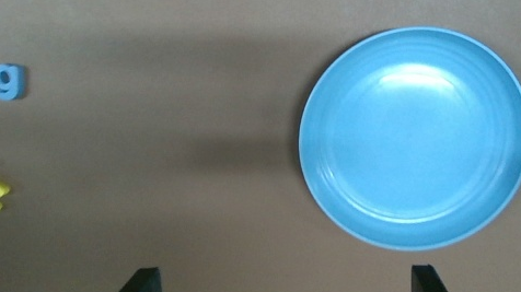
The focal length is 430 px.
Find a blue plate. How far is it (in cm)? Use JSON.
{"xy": [416, 135], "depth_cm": 38.2}
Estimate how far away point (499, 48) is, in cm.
36.8
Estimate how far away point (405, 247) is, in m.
0.380
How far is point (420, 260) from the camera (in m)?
0.410
